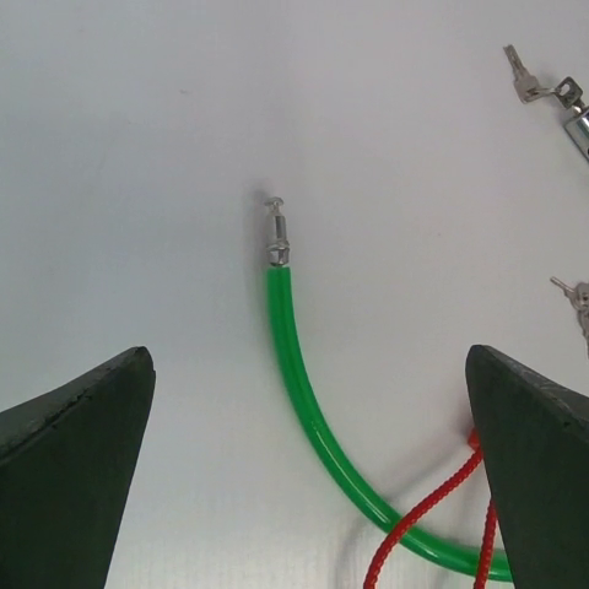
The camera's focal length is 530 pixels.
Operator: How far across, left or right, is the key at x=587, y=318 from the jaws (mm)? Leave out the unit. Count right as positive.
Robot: +173
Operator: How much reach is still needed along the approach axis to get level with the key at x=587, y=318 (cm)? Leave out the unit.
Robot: 11.8
